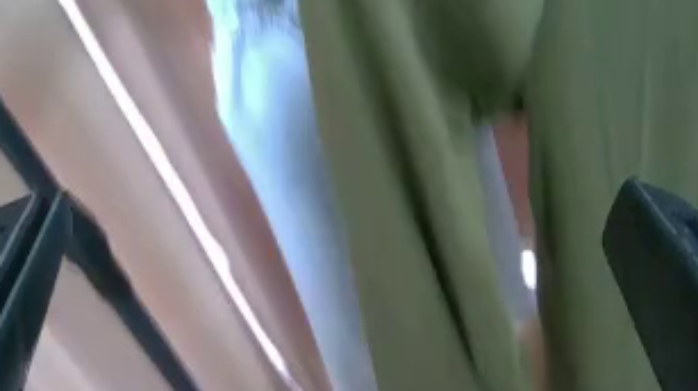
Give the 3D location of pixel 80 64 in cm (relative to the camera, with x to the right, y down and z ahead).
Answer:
(-25.1, -12.2, 67.8)

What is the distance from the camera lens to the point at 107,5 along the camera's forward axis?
66.6cm

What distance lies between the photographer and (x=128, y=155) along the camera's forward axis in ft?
2.494

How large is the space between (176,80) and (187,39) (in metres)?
0.043

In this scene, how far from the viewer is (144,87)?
731 mm

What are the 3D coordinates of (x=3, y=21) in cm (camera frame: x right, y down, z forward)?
(-29.9, -15.1, 62.2)

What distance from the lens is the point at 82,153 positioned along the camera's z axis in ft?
2.377

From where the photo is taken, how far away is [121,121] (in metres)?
0.737

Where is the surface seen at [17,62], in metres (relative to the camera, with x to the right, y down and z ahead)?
(-0.298, -0.120, 0.645)

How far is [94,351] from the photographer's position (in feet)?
2.774

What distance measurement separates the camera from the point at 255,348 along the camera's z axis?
1025 mm

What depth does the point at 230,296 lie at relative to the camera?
0.947 metres

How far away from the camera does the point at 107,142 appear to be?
0.737m
